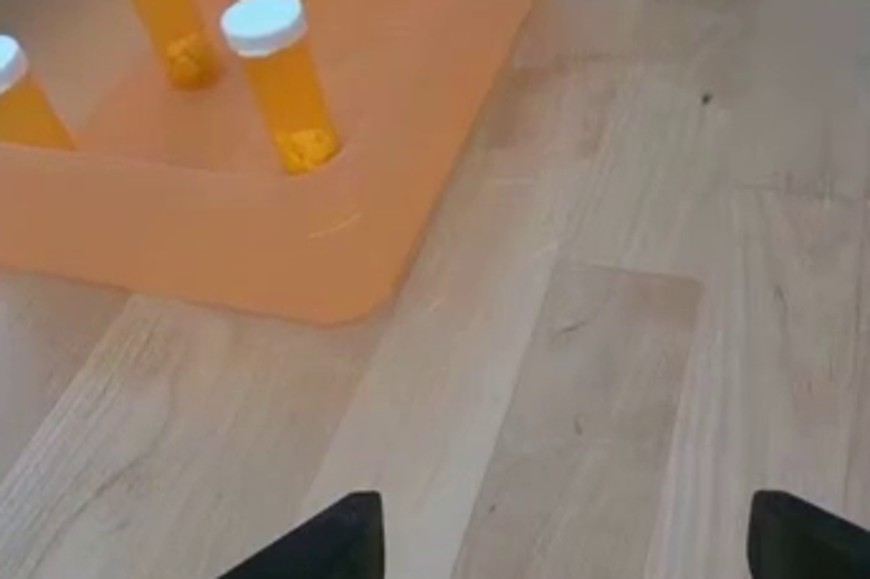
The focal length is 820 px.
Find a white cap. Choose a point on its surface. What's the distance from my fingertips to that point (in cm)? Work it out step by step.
Where the fingertips would meet: pixel (573, 532), depth ≈ 11.0 cm
White cap: pixel (264, 18), depth ≈ 25.6 cm
Ahead = object depth - fingertip depth = 25.6 - 11.0 = 14.6 cm
Right of the fingertips ≈ -8.3 cm
Down from the fingertips ≈ -13.6 cm
Total distance = √(ahead² + right² + down²) = √(14.6² + (-8.3)² + (-13.6)²) = 21.6 cm
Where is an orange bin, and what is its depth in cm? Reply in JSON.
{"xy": [168, 213], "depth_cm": 22.8}
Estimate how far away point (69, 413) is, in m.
0.252
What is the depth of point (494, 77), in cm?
32.2
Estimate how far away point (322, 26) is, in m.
0.364
